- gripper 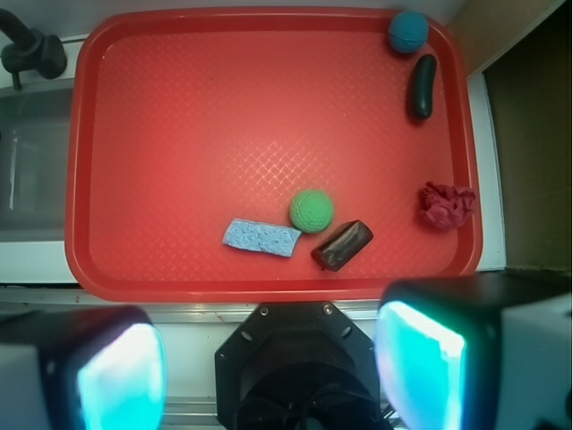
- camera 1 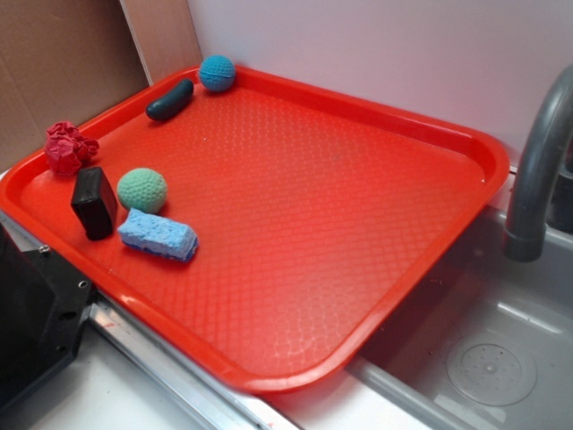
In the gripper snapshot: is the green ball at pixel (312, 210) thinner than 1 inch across no
